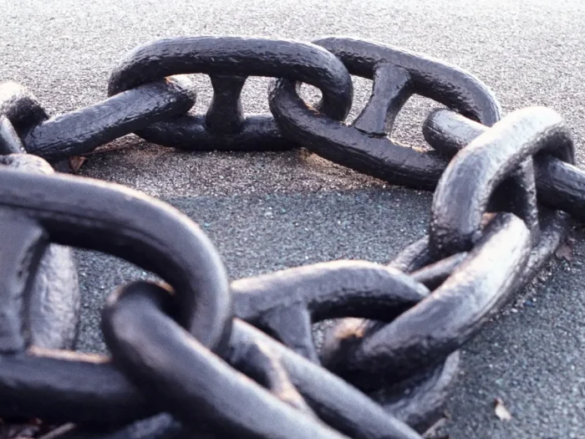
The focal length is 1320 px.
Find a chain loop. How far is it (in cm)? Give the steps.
Position in the image: (230, 86)
Endpoints: (109, 88), (351, 86)
Apparent size = sqrt((351 - 109)^2 + (88 - 86)^2) = 242 px
Real size ≈ 29.9 cm
Distance from the camera = focal length * real size / apparent size = 1320 * 29.9 / 242 = 163.1 cm
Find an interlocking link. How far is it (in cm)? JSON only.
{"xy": [284, 432], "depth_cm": 98.6}
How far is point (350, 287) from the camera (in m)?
1.161
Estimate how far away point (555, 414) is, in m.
1.280
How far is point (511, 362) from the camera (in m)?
1.347
